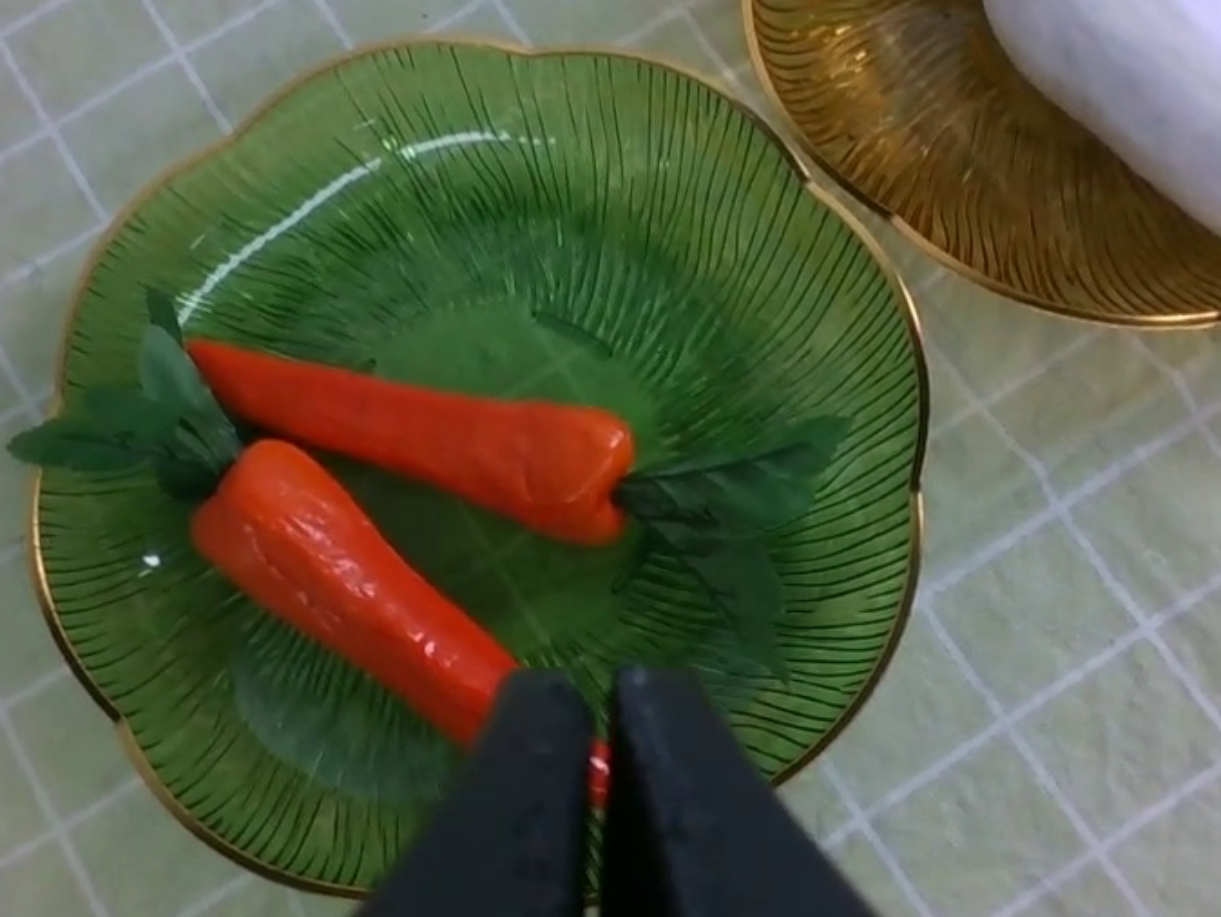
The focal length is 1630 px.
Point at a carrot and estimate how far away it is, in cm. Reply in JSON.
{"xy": [533, 459], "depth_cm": 44.6}
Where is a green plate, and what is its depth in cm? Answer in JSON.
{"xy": [493, 220], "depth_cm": 50.3}
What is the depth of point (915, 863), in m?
0.44
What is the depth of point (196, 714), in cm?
45.1
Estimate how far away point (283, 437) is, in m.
0.47
